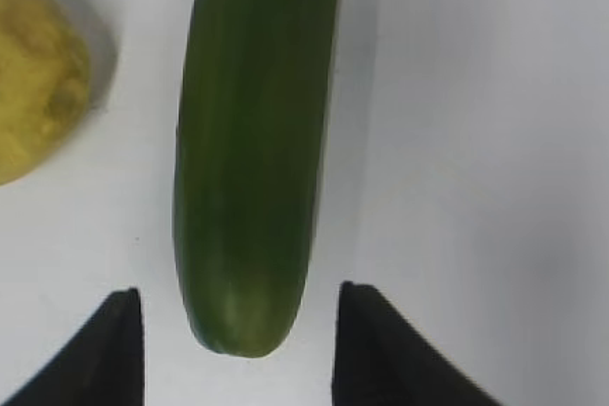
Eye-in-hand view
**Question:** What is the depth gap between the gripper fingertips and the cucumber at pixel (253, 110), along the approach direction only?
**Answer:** The cucumber at pixel (253, 110): 98 mm.

